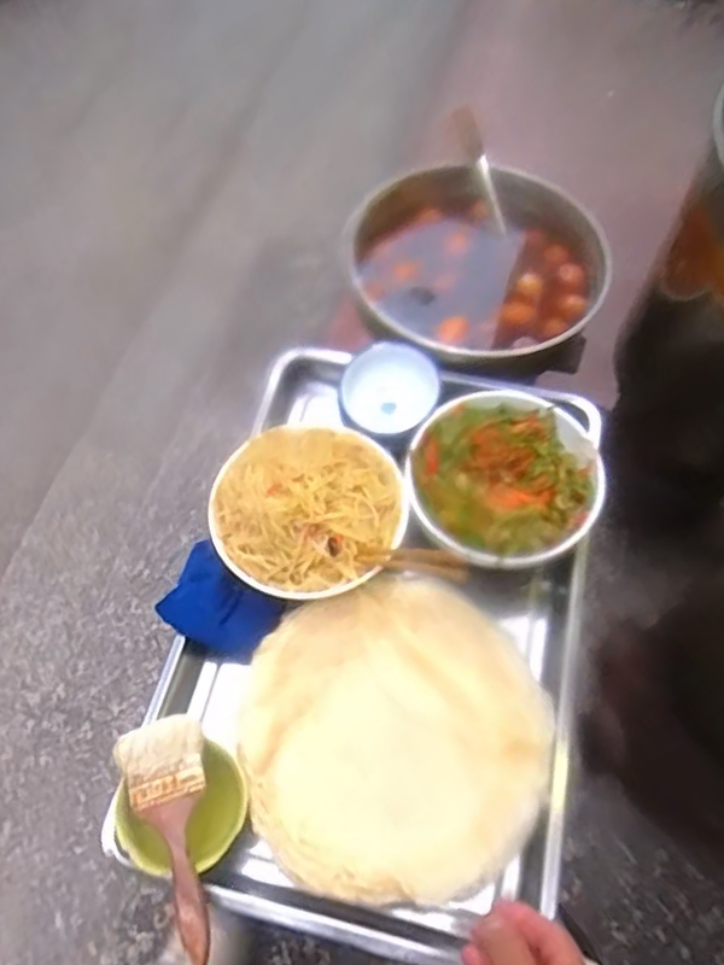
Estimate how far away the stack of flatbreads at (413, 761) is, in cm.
67.7
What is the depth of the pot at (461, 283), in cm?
95.7
